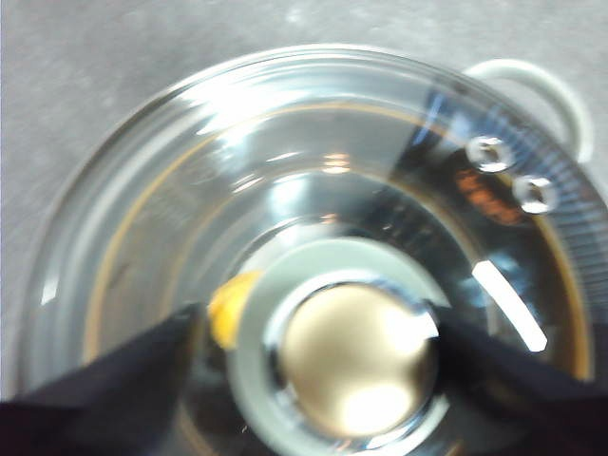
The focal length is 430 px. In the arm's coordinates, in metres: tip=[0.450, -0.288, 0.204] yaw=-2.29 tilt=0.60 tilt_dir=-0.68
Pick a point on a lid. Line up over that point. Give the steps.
Lid: at (226, 166)
Spot straight below the gripper: (314, 332)
Gap right in the image ≈ -0.042 m
Gap up in the image ≈ 0.074 m
Image right, in the arm's axes = (cos(yaw), sin(yaw)) = (cos(-2.29), sin(-2.29)) = (-0.659, -0.752)
Image up, in the arm's axes = (-sin(yaw), cos(yaw)) = (0.752, -0.659)
Move = gap right · image right + gap up · image up = -0.042 · (-0.659, -0.752) + 0.074 · (0.752, -0.659) = (0.083, -0.017) m
New position = tip + move = (0.450, -0.288) + (0.083, -0.017) = (0.533, -0.305) m
Length of the move = √(0.083² + (-0.017)²) = 0.085 m
Lined up to begin with (within 0.02 m)? 0.085 ≥ 0.02, so no
